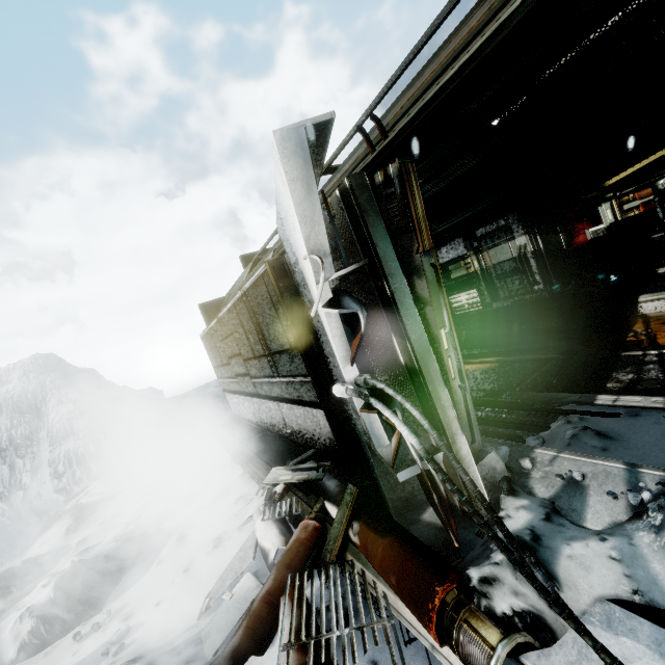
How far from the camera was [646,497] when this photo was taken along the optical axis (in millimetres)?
2119

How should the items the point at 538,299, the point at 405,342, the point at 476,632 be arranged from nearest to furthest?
the point at 476,632 < the point at 405,342 < the point at 538,299

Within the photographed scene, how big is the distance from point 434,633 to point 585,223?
37.1 feet

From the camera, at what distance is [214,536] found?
427 cm

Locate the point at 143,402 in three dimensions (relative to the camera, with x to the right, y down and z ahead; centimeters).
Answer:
(-740, 275, 1305)

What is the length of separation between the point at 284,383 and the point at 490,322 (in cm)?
684

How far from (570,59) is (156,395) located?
89.8 meters

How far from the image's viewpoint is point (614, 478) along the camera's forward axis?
7.86 feet

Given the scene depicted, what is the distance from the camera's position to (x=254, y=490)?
500 centimetres

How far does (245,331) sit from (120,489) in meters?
5.67

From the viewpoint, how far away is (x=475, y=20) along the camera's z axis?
175 cm

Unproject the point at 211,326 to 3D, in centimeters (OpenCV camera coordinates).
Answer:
(-291, -14, 800)

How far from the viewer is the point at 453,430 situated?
2.44 metres

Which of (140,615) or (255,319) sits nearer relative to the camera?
(140,615)

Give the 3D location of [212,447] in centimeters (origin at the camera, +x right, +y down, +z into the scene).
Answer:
(-308, 294, 852)

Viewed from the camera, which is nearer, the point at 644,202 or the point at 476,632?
the point at 476,632

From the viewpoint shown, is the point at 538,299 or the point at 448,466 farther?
the point at 538,299

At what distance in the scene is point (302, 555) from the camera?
292cm

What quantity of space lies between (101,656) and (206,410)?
11.8 metres

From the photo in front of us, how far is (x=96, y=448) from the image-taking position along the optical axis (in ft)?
34.1

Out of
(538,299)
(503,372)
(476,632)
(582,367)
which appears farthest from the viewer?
(538,299)

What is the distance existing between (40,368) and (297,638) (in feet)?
48.6

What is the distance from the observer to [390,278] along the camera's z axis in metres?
2.35
